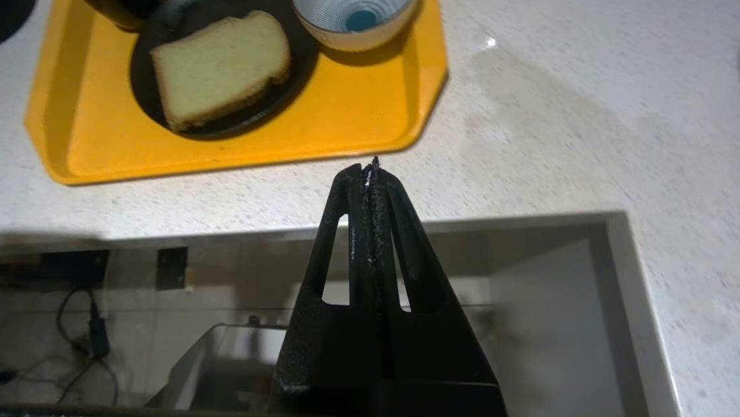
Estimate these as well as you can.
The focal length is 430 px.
1. If I poke the bread near column 218, row 67 on its right side, will it slide toward the centre of the photo?
no
2. The bread near column 218, row 67 would fall on which page of a book spread, right or left, if the image is printed as-is?
left
